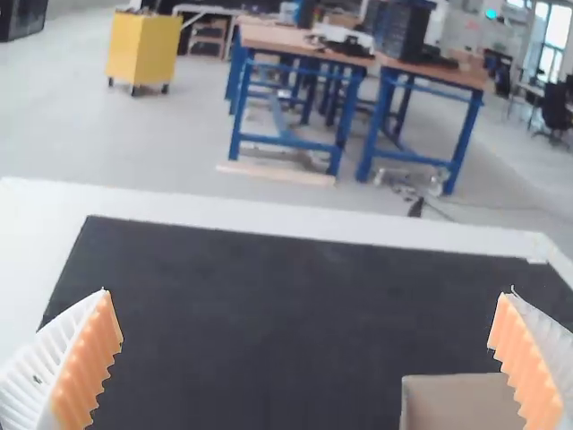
The estimated depth of point (348, 40) from the camera is 3.76 m.
The estimated depth of point (231, 269) from the camera is 0.81 m.
The estimated depth of point (428, 170) from the camera is 4.46 m.
The estimated depth of point (284, 129) from the camera is 4.09 m.
The estimated depth of point (382, 285) from the camera is 0.86 m.
